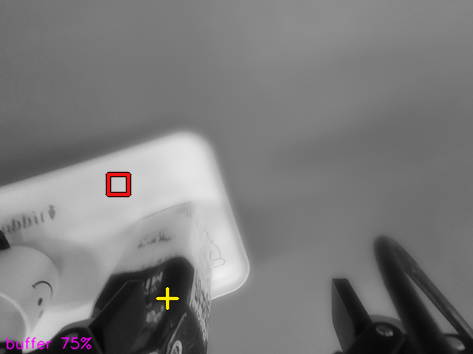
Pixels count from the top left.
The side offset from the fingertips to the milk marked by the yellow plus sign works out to 4.6 cm left.
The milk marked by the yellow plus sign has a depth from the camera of 19.7 cm.
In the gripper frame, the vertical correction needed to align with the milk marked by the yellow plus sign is 2.5 cm down.
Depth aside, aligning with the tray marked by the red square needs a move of 14.9 cm left and 1.9 cm up.
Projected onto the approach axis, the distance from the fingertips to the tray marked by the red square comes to 20.4 cm.
